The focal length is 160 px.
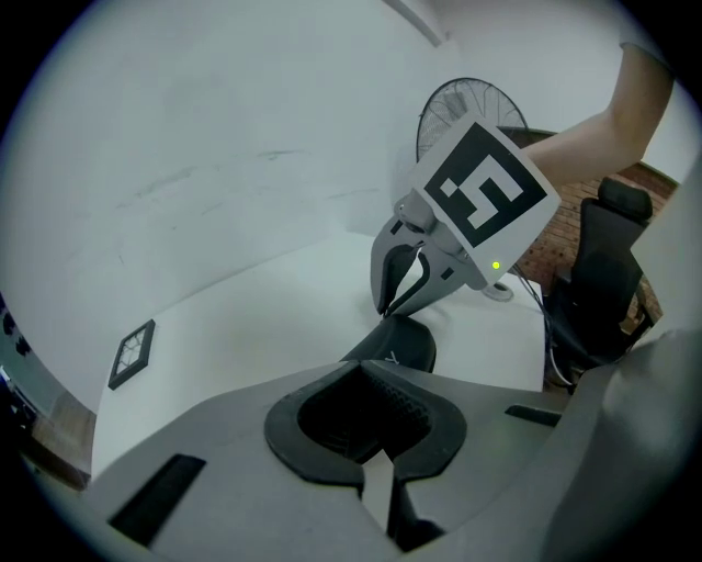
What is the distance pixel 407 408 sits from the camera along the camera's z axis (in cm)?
6.1

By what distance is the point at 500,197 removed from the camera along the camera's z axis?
0.214 ft

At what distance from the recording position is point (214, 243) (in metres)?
0.338

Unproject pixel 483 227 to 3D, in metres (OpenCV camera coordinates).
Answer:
(0.074, -0.030, 0.079)

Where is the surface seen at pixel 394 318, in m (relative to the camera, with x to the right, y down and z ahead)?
(0.041, 0.040, 0.164)

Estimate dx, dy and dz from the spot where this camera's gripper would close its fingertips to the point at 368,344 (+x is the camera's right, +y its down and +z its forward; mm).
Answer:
(4, 3, 29)

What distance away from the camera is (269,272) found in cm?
38.5

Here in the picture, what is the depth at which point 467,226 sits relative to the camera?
8.6cm

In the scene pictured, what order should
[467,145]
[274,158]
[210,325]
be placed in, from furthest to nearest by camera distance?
[274,158]
[210,325]
[467,145]

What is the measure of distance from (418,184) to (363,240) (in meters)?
0.414

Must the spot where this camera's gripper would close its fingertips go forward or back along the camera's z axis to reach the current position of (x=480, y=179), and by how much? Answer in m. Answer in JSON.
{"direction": "back", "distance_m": 0.040}

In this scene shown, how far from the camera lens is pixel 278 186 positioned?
401 mm

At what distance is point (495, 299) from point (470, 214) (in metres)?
0.244

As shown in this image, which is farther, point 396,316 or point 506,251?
point 396,316

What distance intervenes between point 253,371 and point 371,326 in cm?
16.3

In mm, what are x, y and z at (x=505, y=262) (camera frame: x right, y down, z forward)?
(86, -10, 75)

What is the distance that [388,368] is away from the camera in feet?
0.304

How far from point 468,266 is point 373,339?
103 millimetres

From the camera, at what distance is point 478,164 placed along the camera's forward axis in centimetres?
6.7

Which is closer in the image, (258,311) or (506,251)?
(506,251)

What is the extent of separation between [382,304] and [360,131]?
671 mm

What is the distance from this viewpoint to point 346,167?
20.56 inches

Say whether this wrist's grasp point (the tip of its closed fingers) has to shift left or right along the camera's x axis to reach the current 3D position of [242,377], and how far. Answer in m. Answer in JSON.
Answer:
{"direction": "left", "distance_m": 0.144}

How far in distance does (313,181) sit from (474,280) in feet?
1.689

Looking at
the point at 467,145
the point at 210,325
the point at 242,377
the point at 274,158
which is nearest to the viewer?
the point at 467,145

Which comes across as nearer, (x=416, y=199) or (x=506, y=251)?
(x=506, y=251)

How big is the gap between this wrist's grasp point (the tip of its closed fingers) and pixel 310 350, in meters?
0.112
